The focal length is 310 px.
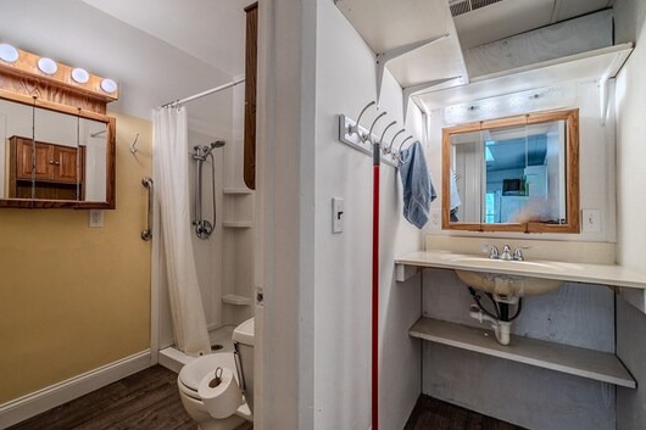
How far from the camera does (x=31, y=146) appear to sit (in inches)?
66.3

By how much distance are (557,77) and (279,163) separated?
170 centimetres

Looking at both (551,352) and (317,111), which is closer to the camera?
(317,111)

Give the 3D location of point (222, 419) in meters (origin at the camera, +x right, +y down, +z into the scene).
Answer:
(-0.45, 0.90, 1.35)

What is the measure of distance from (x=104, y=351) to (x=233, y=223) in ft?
4.45

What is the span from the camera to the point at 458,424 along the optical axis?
6.20 ft

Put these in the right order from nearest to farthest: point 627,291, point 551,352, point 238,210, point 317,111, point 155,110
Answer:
point 317,111, point 627,291, point 551,352, point 155,110, point 238,210

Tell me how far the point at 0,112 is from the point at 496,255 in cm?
293

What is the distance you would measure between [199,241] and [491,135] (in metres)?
2.38

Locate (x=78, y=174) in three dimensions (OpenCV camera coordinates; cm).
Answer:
(-158, -26, 189)

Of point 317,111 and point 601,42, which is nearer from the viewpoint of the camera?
point 317,111

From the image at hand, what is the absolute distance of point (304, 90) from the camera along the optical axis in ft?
3.13

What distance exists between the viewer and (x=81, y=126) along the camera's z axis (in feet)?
6.19

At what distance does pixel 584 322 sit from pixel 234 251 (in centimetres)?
257

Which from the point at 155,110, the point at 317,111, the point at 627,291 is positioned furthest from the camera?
the point at 155,110

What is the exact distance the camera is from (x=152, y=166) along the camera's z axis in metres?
2.31

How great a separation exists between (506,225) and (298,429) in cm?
167

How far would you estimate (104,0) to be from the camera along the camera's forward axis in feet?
6.25

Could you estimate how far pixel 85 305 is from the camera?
6.47ft

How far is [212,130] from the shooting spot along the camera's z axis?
2743 mm

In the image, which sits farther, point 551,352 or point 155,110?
point 155,110

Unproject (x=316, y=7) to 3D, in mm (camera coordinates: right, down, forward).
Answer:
(-27, -682, 1005)

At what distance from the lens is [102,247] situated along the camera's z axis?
2.05 m
